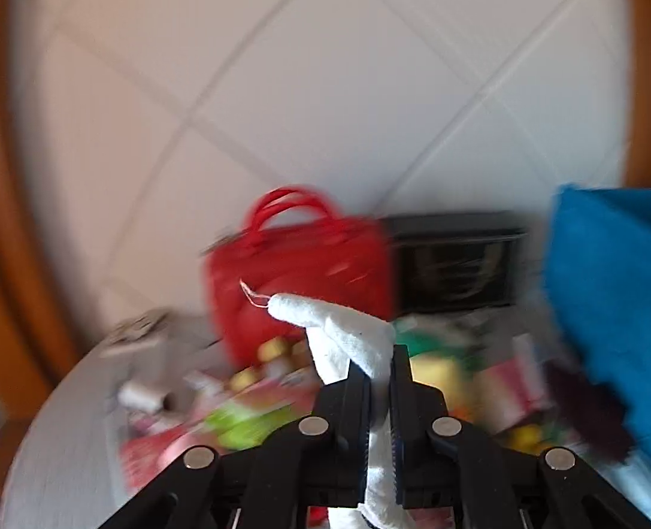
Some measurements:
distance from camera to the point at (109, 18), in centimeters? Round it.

50

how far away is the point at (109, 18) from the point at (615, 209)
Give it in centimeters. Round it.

91

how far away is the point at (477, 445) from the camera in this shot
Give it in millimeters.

67

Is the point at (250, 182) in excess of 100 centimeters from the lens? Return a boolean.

False

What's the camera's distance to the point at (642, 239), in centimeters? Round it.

31

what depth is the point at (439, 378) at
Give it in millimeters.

353

